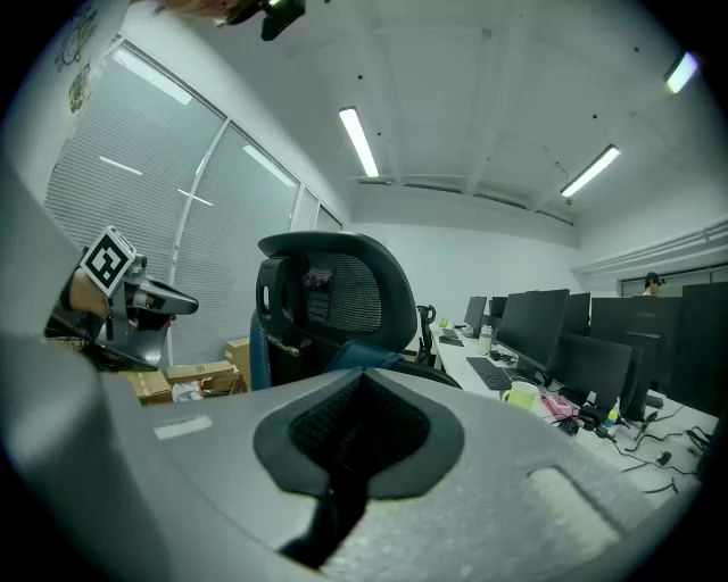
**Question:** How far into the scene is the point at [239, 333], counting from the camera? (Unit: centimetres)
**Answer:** Approximately 144.6 cm

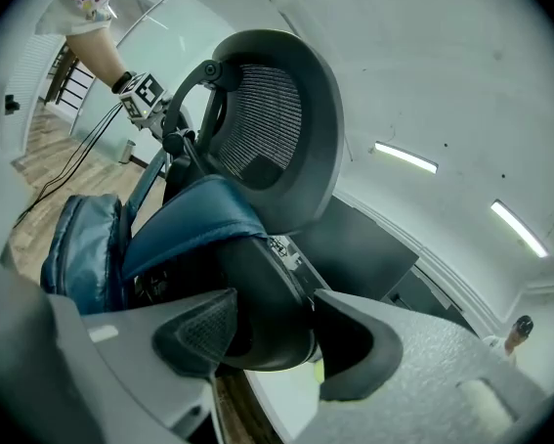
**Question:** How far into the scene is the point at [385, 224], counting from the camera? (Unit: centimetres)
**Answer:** Approximately 266.5 cm

